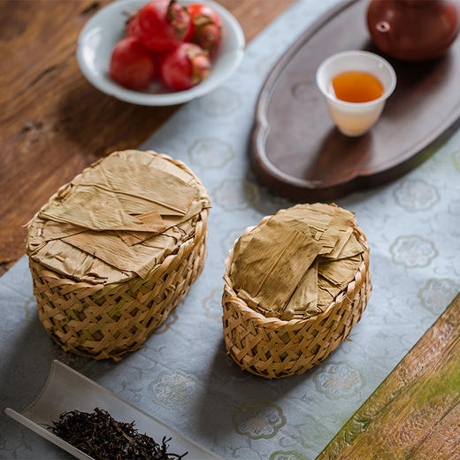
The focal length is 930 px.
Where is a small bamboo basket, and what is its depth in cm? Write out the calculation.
Pixel: (118, 301)
Opposite edges: (49, 333), (204, 253)
Size in pixels = √((204 − 49)² + (333 − 253)²) = 174 px
Real size ≈ 11.2 cm
Distance from the camera = focal length × real size / size in pixels = 930 × 11.2 / 174 = 59.9 cm
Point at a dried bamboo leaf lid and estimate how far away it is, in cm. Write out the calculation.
Pixel: (117, 218)
Opposite edges: (30, 256), (200, 182)
Size in pixels = √((200 − 30)² + (256 − 182)²) = 185 px
Real size ≈ 11.9 cm
Distance from the camera = focal length × real size / size in pixels = 930 × 11.9 / 185 = 59.8 cm
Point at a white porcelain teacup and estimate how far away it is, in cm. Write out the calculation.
Pixel: (355, 111)
Opposite edges: (353, 135), (356, 51)
Size in pixels = √((356 − 353)² + (135 − 51)²) = 84 px
Real size ≈ 6.3 cm
Distance from the camera = focal length × real size / size in pixels = 930 × 6.3 / 84 = 69.8 cm
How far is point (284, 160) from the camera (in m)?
0.707
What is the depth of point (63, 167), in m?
0.737
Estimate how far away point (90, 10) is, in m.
0.876
